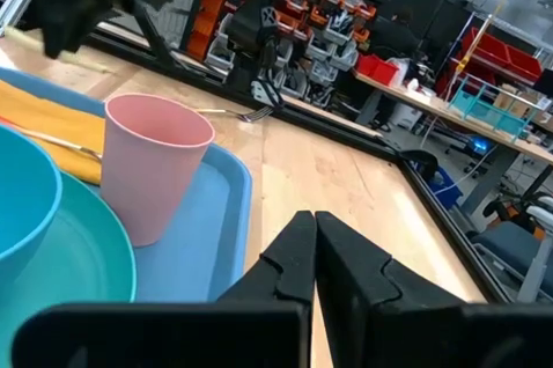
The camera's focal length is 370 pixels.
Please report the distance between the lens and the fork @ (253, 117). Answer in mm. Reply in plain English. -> The picture puts the fork @ (253, 117) at a depth of 675 mm.
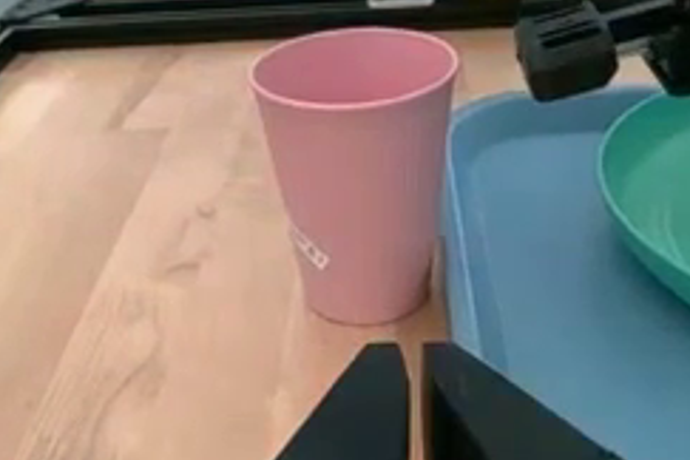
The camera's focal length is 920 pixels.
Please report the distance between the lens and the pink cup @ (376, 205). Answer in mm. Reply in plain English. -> The picture puts the pink cup @ (376, 205) at a depth of 362 mm.
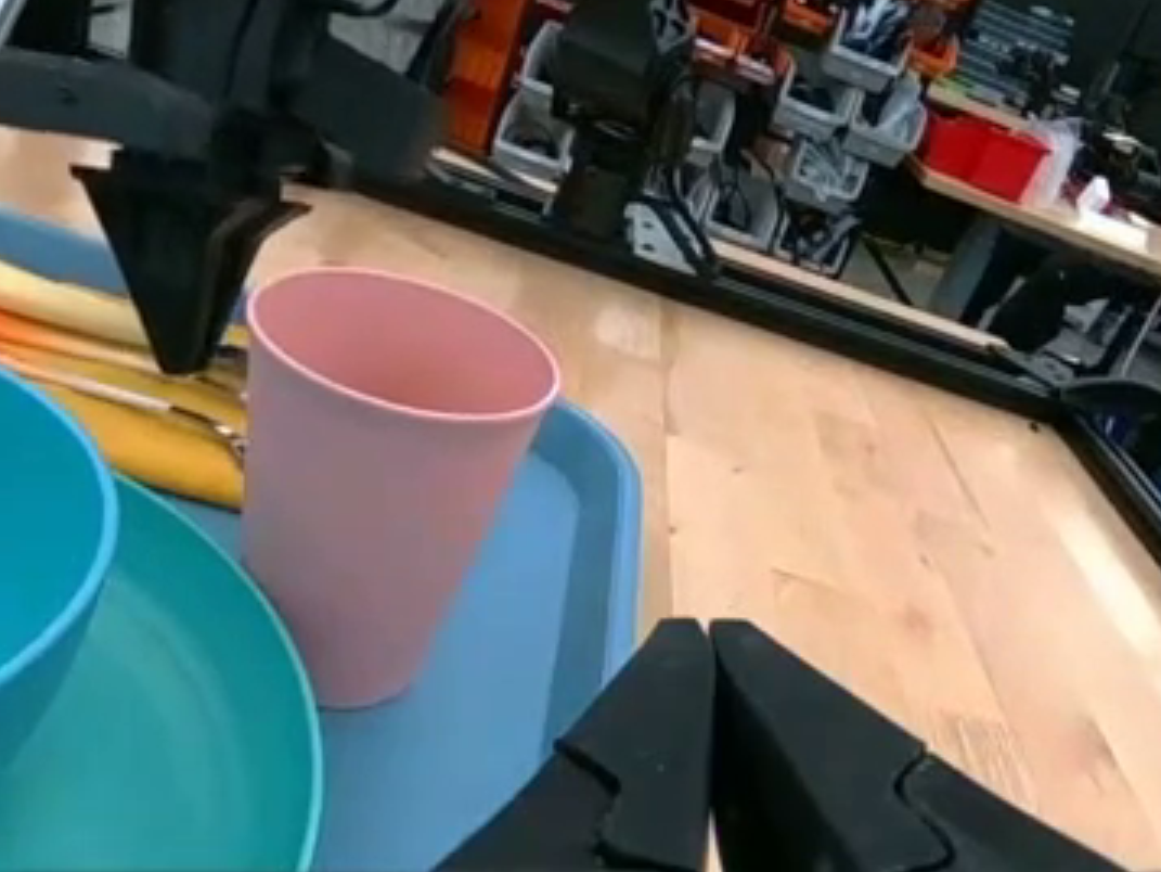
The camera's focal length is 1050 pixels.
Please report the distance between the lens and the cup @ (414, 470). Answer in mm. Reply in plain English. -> The picture puts the cup @ (414, 470) at a depth of 256 mm.
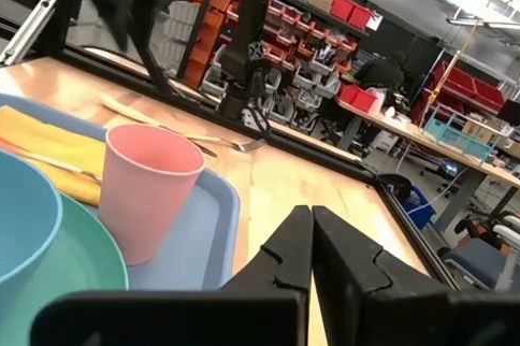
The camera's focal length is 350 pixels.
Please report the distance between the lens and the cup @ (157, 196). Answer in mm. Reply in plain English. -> The picture puts the cup @ (157, 196) at a depth of 265 mm.
